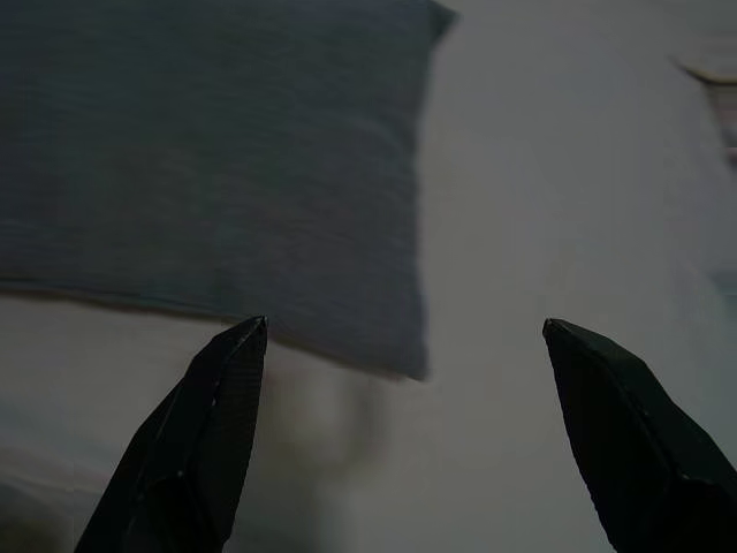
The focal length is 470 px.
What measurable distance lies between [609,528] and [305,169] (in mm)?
212

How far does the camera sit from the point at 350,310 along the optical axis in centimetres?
27.3

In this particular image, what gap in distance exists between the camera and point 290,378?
0.283m

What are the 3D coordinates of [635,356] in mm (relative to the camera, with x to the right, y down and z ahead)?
(49, 16, 86)

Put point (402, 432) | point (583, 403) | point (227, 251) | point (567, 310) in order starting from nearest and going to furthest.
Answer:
1. point (583, 403)
2. point (227, 251)
3. point (402, 432)
4. point (567, 310)

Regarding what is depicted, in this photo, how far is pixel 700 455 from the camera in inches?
2.63

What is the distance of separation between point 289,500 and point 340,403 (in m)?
0.060

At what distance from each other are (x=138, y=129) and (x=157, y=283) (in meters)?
0.077

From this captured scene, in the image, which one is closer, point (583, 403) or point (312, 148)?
point (583, 403)

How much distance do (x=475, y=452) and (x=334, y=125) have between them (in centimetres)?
21.4

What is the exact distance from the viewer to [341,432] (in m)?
0.280

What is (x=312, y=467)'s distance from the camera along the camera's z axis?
27.1 centimetres

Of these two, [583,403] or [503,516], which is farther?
[503,516]

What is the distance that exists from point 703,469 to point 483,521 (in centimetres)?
23.7

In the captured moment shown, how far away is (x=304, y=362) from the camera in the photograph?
284 millimetres

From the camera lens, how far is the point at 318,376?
11.21 inches

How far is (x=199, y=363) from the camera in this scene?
0.278ft

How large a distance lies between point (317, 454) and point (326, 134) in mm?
184

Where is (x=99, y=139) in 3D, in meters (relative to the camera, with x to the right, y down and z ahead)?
(-0.130, -0.064, 0.227)

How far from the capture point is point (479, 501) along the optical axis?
27.6 centimetres

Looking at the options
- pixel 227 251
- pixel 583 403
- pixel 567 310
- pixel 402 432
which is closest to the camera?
pixel 583 403

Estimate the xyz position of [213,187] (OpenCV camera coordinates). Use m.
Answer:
(-0.076, -0.042, 0.231)

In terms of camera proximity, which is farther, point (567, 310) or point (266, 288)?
point (567, 310)
